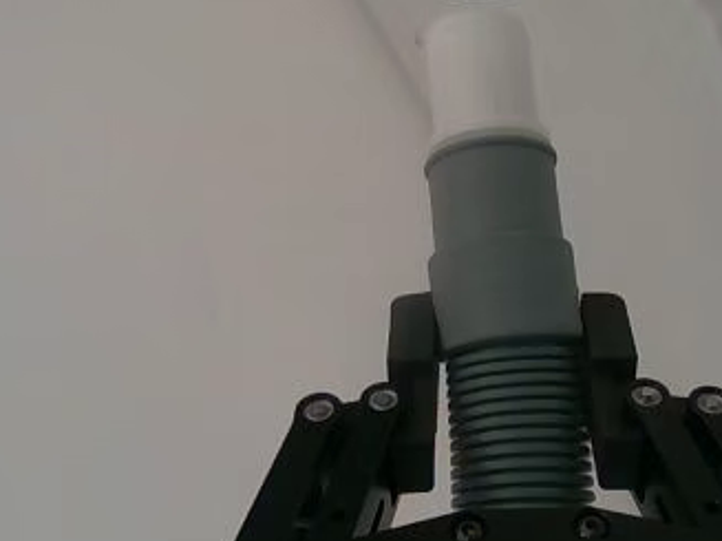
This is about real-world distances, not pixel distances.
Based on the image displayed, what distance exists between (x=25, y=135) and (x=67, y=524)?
22.8 centimetres

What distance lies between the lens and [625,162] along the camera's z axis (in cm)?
29.2

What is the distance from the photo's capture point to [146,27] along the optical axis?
55.3 cm

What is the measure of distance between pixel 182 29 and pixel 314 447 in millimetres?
455

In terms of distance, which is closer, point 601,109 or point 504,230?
point 504,230

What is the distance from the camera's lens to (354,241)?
492mm

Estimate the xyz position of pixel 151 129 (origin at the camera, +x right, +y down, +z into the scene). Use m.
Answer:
(-0.123, -0.085, 0.536)

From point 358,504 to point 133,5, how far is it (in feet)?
1.611

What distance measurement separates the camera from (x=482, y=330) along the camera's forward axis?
0.152 metres

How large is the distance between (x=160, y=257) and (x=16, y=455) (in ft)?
0.408

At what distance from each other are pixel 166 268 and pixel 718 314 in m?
0.330

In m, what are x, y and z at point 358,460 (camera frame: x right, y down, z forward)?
(0.000, 0.030, 0.141)

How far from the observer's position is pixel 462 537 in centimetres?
12.4

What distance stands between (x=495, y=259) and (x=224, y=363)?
34.3 cm

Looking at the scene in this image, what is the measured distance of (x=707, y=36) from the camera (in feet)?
0.804

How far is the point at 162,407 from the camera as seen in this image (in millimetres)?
473

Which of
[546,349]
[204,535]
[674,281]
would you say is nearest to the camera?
[546,349]

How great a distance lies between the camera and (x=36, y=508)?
0.459 m

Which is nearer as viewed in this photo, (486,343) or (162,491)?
(486,343)

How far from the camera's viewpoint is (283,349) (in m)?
0.482

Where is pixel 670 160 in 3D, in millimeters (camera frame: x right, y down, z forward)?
(100, -36, 270)

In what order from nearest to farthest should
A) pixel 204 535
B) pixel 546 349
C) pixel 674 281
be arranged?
pixel 546 349, pixel 674 281, pixel 204 535

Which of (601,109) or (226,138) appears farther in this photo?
(226,138)
